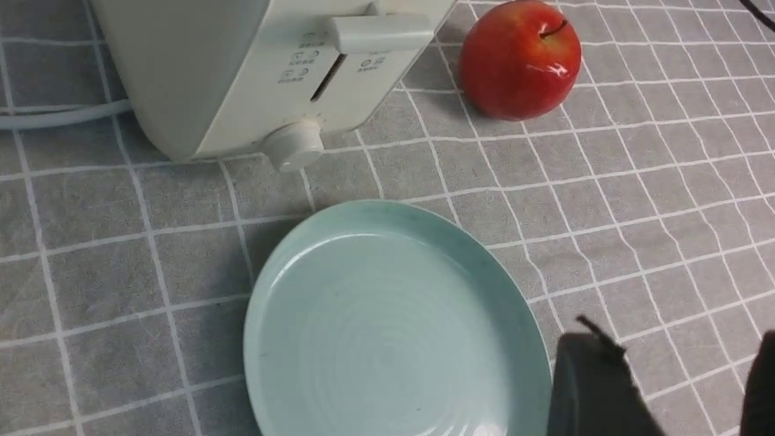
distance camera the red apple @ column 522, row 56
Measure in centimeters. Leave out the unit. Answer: 51
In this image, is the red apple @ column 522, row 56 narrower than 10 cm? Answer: yes
